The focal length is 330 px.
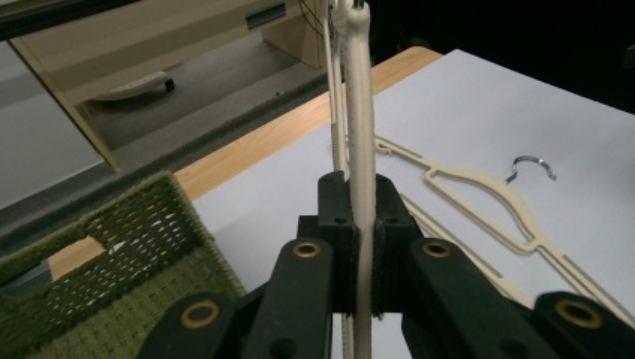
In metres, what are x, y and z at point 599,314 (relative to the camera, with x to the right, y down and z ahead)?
(0.049, 0.023, 0.056)

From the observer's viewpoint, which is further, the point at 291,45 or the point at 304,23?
the point at 291,45

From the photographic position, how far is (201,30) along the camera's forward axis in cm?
134.7

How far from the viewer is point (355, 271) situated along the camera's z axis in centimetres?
8.3

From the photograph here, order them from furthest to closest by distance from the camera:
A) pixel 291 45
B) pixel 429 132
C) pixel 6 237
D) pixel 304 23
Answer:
pixel 291 45, pixel 304 23, pixel 6 237, pixel 429 132

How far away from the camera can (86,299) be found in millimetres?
347

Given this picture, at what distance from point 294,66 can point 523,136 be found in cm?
157.0

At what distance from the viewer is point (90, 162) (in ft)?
4.362

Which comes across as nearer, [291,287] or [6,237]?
[291,287]

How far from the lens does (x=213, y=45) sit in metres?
1.412

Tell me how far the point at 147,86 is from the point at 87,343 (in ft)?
5.409

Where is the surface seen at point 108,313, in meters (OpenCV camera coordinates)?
(-0.228, 0.146, 0.350)

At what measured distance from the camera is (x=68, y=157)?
1.265 meters

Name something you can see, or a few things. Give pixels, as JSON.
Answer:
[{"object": "raised hanger", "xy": [358, 112]}]

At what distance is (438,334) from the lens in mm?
60

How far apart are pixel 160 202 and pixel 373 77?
1.612 feet

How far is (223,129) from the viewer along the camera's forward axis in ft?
5.067

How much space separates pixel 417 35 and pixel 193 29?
0.975m
